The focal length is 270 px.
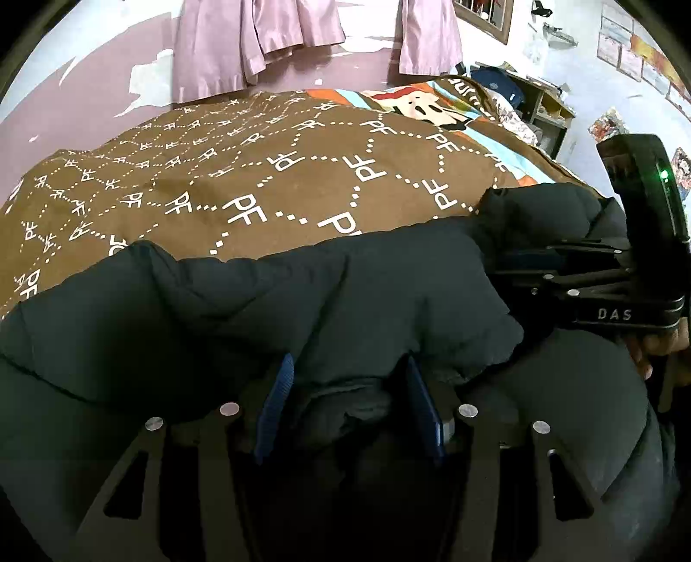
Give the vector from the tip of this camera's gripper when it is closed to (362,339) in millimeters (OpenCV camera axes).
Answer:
(7, -15, -22)

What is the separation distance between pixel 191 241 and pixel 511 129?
42.99 inches

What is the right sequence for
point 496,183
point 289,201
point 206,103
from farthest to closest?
point 206,103
point 496,183
point 289,201

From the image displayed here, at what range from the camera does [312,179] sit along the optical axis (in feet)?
0.615

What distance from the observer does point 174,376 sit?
9.2cm

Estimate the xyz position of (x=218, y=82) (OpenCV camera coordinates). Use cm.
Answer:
(-32.4, -52.4, 44.8)

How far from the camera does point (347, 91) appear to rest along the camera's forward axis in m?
0.523

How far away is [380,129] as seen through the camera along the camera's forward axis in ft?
0.743

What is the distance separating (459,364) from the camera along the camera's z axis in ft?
0.368

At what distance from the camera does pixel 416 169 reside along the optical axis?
8.18 inches

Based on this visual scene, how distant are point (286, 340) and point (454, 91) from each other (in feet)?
3.371

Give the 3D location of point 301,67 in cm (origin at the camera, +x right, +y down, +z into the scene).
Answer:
(-14.1, -68.2, 58.1)

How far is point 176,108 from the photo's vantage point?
459 millimetres

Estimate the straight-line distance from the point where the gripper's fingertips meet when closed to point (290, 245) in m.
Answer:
0.082

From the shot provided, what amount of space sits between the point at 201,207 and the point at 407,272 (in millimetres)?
162

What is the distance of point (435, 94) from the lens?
70.0 cm

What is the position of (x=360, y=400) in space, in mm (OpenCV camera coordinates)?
(5, 44, 101)

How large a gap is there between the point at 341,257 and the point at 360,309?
0.028m

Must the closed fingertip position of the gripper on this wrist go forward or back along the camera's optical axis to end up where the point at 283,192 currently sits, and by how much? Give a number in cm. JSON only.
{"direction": "forward", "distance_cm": 4.9}

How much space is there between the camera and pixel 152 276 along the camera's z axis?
9.7cm

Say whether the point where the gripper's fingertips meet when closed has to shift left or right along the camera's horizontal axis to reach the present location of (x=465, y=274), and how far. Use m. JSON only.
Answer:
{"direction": "right", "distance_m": 0.061}

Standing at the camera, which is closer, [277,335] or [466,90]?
[277,335]

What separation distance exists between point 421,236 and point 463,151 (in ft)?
0.533

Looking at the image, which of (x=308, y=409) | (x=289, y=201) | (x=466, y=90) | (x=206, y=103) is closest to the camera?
(x=308, y=409)

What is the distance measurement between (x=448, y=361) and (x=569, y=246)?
14.2cm

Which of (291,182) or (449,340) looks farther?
(291,182)
